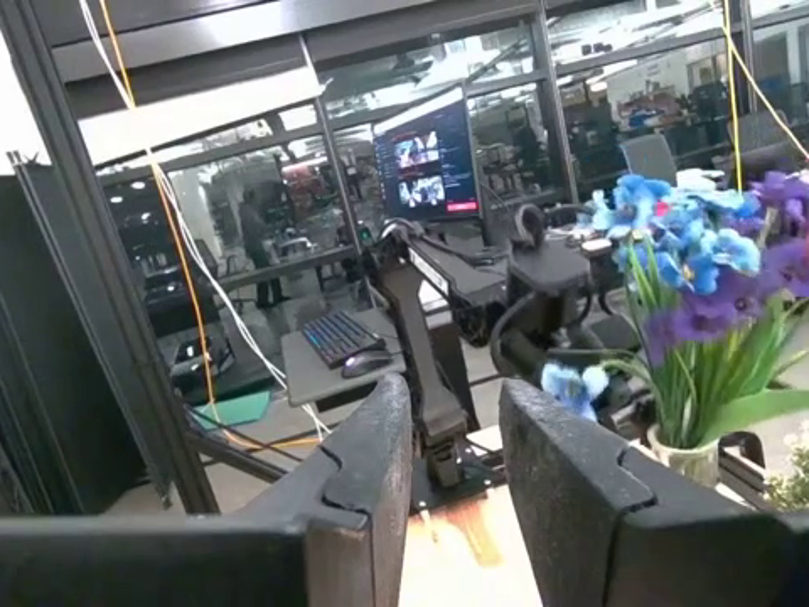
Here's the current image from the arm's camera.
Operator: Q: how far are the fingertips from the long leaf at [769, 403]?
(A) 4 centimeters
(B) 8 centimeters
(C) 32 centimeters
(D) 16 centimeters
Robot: (C) 32 centimeters
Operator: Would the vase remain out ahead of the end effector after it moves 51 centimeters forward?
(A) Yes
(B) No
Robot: (B) No
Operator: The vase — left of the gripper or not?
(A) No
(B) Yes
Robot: (A) No
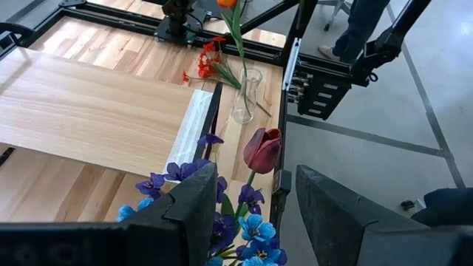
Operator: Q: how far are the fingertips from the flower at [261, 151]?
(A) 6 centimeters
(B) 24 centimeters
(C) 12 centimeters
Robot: (C) 12 centimeters
